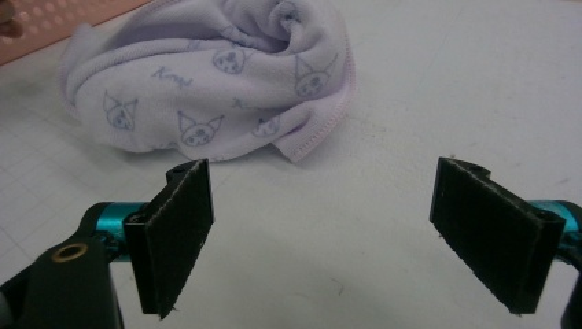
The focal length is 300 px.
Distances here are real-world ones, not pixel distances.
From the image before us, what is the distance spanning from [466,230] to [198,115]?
0.515 feet

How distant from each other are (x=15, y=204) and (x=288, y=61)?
0.204 m

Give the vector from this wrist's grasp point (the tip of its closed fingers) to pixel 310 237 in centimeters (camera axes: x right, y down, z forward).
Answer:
(0.2, 3.3, 4.9)

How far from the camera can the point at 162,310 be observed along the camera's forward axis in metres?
0.070

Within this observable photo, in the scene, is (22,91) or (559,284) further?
(22,91)

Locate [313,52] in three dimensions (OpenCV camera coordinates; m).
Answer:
(0.013, -0.063, 0.167)

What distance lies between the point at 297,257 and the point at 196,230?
7.6 centimetres

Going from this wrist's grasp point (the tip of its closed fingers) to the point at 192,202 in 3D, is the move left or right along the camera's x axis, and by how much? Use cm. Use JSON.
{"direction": "left", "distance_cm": 3.8}

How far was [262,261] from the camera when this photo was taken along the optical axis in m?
0.154

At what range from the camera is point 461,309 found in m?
0.130

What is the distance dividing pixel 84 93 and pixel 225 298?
6.32 inches

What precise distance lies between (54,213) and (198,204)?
0.519 ft

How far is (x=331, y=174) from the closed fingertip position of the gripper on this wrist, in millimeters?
79

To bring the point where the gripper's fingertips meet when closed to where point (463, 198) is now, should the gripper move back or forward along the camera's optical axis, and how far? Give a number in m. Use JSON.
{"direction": "back", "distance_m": 0.033}

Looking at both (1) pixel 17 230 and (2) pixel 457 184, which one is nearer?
(2) pixel 457 184

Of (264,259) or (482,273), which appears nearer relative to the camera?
(482,273)

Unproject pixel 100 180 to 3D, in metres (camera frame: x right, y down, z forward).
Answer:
(-0.132, 0.011, 0.206)

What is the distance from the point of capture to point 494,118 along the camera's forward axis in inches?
8.29

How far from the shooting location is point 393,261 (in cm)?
14.8

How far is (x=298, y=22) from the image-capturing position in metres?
0.178

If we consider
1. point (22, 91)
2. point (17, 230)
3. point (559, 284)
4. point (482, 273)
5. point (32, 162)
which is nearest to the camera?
point (482, 273)

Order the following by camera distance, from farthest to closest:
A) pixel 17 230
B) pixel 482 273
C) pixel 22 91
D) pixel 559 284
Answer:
pixel 22 91, pixel 17 230, pixel 559 284, pixel 482 273

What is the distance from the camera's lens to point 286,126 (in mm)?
187

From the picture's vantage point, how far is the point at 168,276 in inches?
2.87

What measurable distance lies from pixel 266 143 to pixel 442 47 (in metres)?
0.206

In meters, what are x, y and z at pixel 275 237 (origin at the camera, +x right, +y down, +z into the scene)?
(-0.008, 0.040, 0.163)

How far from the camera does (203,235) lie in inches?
3.78
